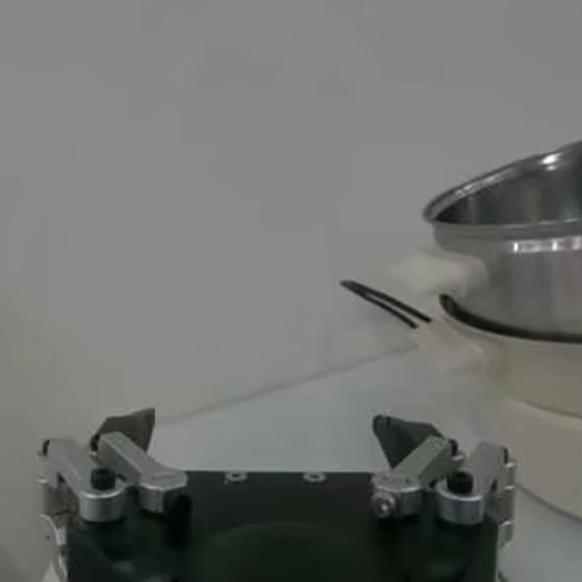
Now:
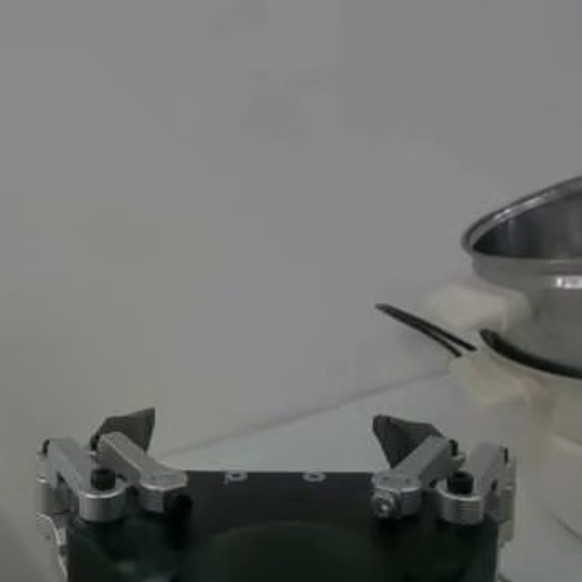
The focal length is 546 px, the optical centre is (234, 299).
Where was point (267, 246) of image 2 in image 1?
[234, 224]
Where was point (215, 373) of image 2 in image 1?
[182, 351]
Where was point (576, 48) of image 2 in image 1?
[533, 33]
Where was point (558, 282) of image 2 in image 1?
[514, 247]
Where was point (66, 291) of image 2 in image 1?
[30, 268]
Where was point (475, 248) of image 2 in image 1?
[437, 219]
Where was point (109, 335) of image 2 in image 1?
[75, 313]
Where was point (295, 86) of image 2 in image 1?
[263, 64]
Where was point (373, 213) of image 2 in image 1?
[338, 192]
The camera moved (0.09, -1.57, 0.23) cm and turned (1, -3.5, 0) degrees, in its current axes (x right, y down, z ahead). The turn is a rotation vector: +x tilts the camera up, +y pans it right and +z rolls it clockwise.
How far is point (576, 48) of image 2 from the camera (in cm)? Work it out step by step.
Same point in image 1: (533, 33)
Lens distortion: small
Without the rotation = (533, 33) rotated by (-1, 3.5, 0) degrees = (575, 35)
Shift in y = 35 - 48 = -13 px
Pixels from centre = 35 - 299 = -264 px
Depth = (focal length * move down - pixels from centre * move ahead) / shift = (546 * (-1.57) - (-264) * 0.23) / (-13) = (-857.22 - (-60.72)) / (-13) = -796.5 / (-13) = 61.3 cm
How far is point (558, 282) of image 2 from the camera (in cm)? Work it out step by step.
Same point in image 1: (514, 247)
Lens distortion: small
Without the rotation = (514, 247) rotated by (-1, 3.5, 0) degrees = (557, 255)
Shift in y = 255 - 282 = -27 px
Pixels from centre = 255 - 299 = -44 px
Depth = (focal length * move down - pixels from centre * move ahead) / shift = (546 * (-1.57) - (-44) * 0.23) / (-27) = (-857.22 - (-10.12)) / (-27) = -847.1 / (-27) = 31.4 cm
